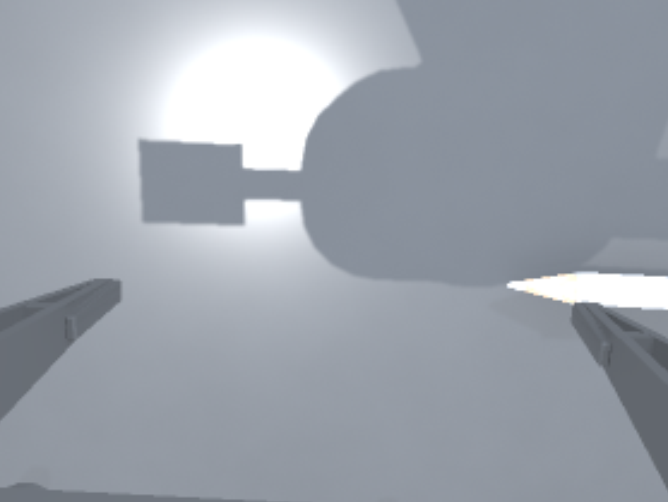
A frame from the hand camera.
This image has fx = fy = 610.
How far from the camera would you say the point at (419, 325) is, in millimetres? 201 mm
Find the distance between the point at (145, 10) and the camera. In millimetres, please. 176 mm
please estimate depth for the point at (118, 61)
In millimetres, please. 181 mm
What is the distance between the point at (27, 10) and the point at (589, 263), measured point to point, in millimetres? 185 mm
